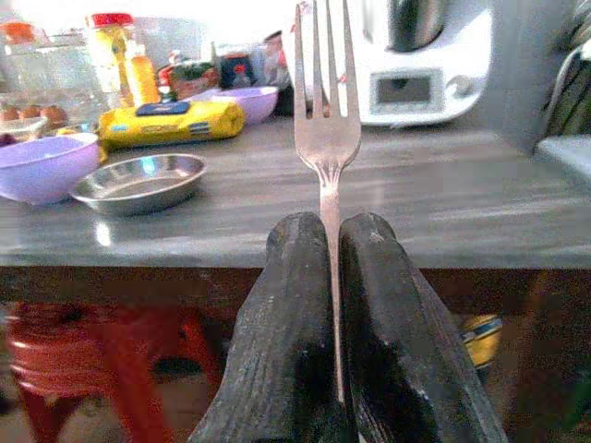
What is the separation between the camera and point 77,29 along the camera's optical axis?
914 mm

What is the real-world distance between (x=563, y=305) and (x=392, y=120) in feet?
1.297

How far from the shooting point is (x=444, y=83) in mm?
616

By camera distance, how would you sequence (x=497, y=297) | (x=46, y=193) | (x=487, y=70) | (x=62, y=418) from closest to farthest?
(x=497, y=297), (x=46, y=193), (x=487, y=70), (x=62, y=418)

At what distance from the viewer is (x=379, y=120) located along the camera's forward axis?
24.91 inches

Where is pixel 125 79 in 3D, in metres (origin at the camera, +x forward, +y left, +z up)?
(0.892, 0.409, 0.326)

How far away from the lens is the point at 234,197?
443mm

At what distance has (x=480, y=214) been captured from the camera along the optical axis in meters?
0.359

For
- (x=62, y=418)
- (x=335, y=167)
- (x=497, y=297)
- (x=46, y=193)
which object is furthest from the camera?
(x=62, y=418)

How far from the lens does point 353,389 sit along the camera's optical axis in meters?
0.069

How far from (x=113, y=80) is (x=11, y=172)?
570 millimetres

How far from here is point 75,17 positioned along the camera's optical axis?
942mm

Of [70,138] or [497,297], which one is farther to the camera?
[70,138]

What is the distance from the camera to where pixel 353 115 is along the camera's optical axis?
0.400 ft

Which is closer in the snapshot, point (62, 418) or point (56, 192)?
point (56, 192)

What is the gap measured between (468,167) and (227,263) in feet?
1.098

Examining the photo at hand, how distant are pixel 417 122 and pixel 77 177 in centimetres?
51.4

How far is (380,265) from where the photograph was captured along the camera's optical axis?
0.070 m

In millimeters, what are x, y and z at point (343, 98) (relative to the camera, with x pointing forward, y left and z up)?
(126, -17, 40)

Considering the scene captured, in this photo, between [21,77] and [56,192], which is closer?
[56,192]

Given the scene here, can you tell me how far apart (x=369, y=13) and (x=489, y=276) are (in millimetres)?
519

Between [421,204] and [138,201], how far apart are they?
11.81 inches

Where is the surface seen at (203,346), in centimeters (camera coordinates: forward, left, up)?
(91.1, 22.5, -32.2)
